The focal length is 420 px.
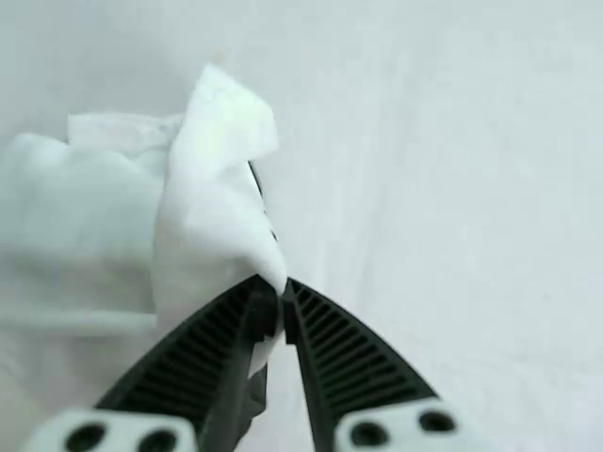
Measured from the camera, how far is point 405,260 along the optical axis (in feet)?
0.84

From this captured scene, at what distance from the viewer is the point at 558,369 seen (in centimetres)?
24.5

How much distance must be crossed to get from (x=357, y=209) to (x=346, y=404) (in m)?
0.20

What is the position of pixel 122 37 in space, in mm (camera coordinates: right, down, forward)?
(-117, -124, 279)

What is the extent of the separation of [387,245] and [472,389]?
9.6cm

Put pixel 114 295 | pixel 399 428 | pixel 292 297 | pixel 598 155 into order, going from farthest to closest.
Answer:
pixel 598 155 → pixel 114 295 → pixel 292 297 → pixel 399 428

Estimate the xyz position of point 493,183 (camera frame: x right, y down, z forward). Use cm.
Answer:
(11.3, -2.6, 25.2)

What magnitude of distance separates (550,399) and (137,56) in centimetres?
32.8

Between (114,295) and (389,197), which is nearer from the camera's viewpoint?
(114,295)

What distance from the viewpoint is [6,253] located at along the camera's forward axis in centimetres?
19.3

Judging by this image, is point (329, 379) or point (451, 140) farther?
point (451, 140)

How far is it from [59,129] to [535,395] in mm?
338

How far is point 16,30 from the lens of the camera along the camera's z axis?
0.943 feet

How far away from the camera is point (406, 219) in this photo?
0.840 feet

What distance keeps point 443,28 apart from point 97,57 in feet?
0.72

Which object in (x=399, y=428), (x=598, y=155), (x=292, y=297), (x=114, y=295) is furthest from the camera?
(x=598, y=155)

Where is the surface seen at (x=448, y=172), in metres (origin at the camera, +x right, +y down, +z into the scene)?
(0.088, -0.032, 0.254)

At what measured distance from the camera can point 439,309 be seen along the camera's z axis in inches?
9.95

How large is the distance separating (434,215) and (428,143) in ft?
0.14

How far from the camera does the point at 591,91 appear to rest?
24.8 centimetres

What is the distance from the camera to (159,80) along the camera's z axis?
27.6cm

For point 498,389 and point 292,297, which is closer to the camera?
point 292,297

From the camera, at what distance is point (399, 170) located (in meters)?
0.26
